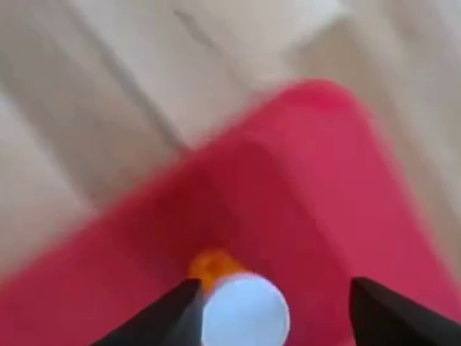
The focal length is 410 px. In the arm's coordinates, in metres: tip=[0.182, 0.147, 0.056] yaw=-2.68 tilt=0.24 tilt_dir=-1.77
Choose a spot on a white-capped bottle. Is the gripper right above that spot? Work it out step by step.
White-capped bottle: pixel (244, 320)
Spot straight below the gripper: (282, 293)
Error right in the image ≈ -0.012 m
Error up in the image ≈ -0.005 m
Image right, in the arm's axes = (cos(yaw), sin(yaw)) = (cos(-2.68), sin(-2.68)) = (-0.895, -0.445)
Image up, in the arm's axes = (-sin(yaw), cos(yaw)) = (0.445, -0.895)
Move = error right × image right + error up × image up = -0.012 × (-0.895, -0.445) + (-0.005) × (0.445, -0.895) = (0.009, 0.010) m
Target = tip + move = (0.182, 0.147) + (0.009, 0.010) = (0.191, 0.157) m
Length of the move = √(0.009² + 0.010²) = 0.013 m
Lined up (within 0.02 m)? 0.013 < 0.02, so yes
